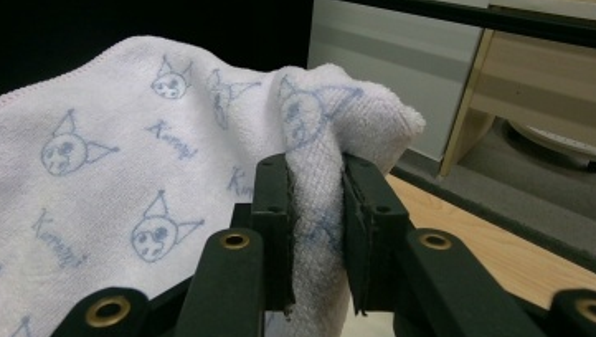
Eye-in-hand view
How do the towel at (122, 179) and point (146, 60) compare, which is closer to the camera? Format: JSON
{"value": "towel at (122, 179)"}
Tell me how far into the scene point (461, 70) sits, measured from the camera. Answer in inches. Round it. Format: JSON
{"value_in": 50}
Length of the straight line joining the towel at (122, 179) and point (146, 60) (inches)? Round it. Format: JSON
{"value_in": 3}
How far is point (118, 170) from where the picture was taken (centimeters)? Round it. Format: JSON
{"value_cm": 13}
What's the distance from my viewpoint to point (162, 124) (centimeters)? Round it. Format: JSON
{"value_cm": 15}
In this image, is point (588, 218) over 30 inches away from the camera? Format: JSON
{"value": true}
